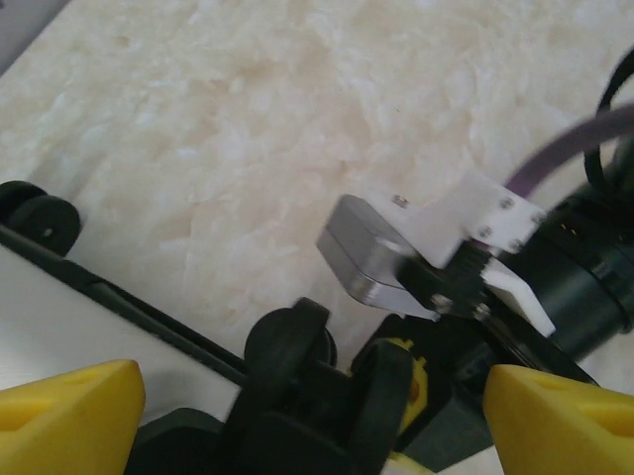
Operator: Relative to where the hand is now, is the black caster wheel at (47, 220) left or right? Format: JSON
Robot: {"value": "left"}
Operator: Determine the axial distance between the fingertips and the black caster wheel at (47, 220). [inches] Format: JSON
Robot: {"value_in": 7.1}
